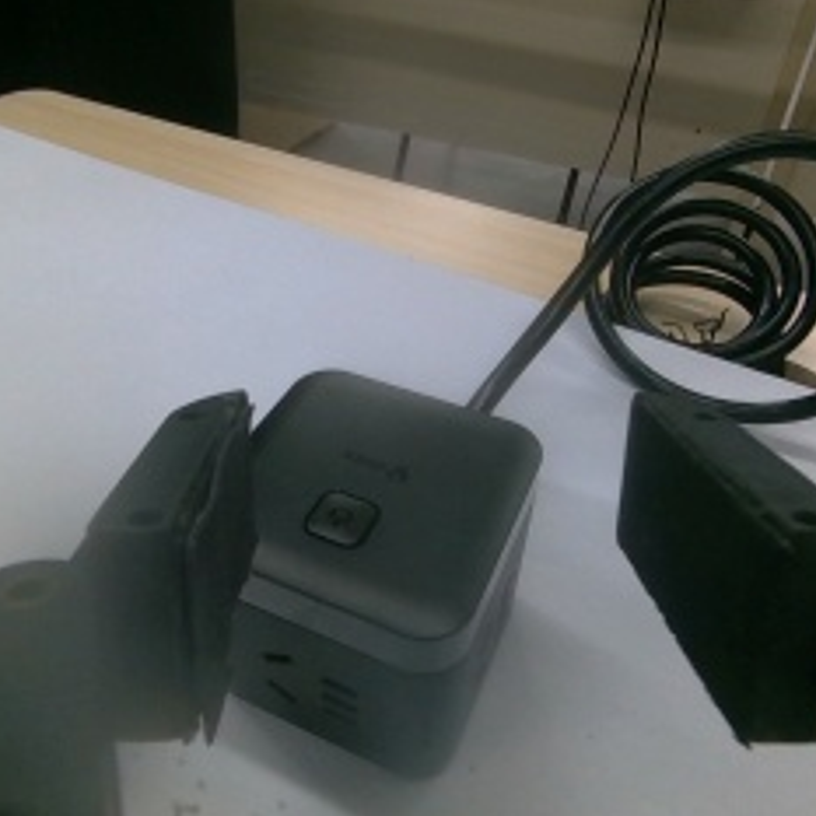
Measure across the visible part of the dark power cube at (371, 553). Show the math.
Actual size ≈ 7.7 cm
Edges: (317, 733), (419, 394)
Apparent size = sqrt((419 - 317)^2 + (733 - 394)^2) = 354 px
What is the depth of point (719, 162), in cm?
20.2
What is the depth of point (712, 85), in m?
1.219
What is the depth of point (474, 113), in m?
1.440
